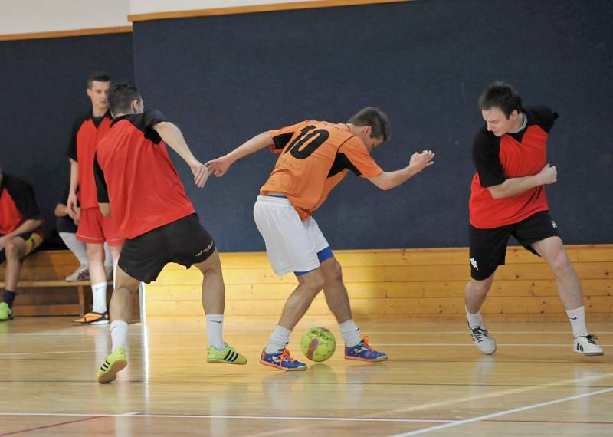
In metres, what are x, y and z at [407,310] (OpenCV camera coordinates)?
(0.82, 0.75, 14.21)

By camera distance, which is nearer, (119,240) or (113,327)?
(113,327)

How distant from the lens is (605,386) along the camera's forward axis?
7863 mm

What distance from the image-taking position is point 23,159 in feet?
58.3

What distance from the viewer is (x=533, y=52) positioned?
1406 cm

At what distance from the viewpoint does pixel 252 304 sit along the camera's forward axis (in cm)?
1476

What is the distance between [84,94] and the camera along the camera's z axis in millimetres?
17423

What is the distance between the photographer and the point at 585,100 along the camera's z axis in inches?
547

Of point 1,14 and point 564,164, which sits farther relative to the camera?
point 1,14

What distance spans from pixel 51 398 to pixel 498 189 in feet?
9.26

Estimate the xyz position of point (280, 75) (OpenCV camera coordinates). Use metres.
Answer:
(-0.22, -1.23, 14.96)

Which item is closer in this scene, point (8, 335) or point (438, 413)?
point (438, 413)

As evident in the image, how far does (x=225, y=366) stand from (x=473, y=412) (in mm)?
3164

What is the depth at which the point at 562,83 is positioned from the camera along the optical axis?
13970 mm

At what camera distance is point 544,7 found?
45.9ft

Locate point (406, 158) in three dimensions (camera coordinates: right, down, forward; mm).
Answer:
(832, -500, 14517)

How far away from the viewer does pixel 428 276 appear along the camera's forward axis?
1410 centimetres

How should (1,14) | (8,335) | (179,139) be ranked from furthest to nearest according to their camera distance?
1. (1,14)
2. (8,335)
3. (179,139)

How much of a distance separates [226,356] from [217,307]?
0.91 feet

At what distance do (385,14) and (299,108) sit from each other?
110 centimetres

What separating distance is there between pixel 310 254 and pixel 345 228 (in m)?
5.50

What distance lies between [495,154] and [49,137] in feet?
29.2

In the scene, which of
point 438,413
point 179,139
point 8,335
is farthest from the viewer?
point 8,335
